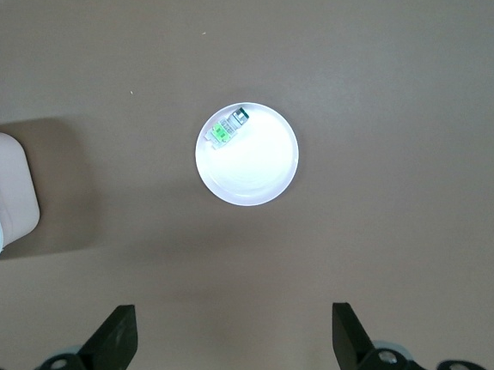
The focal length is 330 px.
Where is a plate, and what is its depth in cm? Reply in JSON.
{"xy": [247, 172], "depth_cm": 61.6}
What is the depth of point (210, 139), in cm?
59.6
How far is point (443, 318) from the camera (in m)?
0.655
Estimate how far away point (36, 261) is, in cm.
66.1
